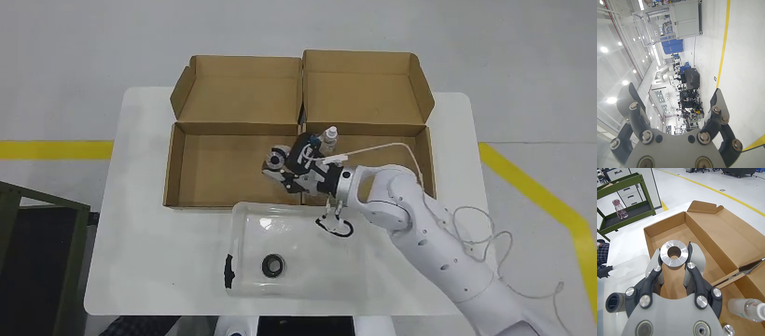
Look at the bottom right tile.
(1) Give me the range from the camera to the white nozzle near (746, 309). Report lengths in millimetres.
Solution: 135
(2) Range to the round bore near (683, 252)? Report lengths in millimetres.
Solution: 109
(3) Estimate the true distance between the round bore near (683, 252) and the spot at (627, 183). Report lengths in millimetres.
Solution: 817
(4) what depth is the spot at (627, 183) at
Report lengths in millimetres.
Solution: 529
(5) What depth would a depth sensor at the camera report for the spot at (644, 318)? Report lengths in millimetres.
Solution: 48
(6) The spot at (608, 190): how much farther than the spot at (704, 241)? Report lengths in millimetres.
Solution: 197
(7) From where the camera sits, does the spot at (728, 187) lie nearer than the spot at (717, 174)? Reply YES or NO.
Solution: YES
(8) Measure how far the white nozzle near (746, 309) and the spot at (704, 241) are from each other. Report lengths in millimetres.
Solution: 226
